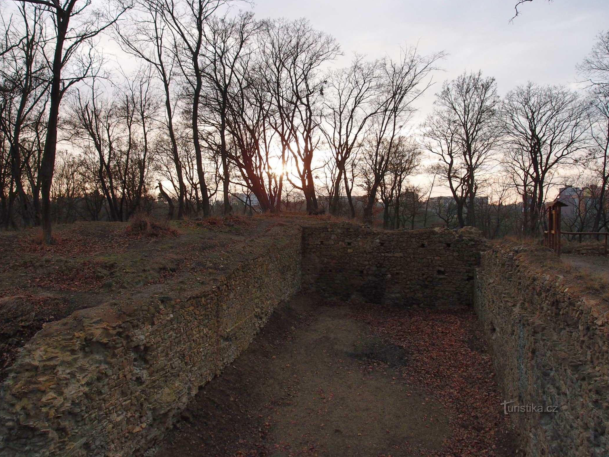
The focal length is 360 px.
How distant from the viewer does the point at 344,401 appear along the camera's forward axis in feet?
25.8

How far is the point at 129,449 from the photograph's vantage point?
514 cm

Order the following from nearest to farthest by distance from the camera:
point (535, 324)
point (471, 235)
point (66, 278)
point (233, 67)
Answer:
1. point (535, 324)
2. point (66, 278)
3. point (471, 235)
4. point (233, 67)

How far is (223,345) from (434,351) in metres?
6.00

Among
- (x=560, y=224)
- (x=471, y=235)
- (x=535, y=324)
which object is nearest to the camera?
(x=535, y=324)

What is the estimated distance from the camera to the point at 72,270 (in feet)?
27.2

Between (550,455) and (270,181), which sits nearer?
(550,455)

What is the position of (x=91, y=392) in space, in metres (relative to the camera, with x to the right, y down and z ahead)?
(-2.74, 2.11, 4.64)

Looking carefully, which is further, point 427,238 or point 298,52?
point 298,52

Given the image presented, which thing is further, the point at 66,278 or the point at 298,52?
the point at 298,52

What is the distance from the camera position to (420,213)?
130ft

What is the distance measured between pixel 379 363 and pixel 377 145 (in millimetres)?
18894

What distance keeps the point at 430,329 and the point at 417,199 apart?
92.0 ft

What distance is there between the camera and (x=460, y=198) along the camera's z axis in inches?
1073

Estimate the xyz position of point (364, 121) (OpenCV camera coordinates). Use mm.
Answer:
(4265, -7613, 25639)

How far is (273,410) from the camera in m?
7.48

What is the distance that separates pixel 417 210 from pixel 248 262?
1356 inches

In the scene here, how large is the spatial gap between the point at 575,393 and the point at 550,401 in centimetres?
83

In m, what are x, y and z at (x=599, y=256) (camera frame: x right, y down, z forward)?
(11.55, 1.11, 14.09)

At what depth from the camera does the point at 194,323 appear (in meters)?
7.00

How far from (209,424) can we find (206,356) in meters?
1.29

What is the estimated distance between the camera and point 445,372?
353 inches

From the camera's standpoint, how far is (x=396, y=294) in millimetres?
15082
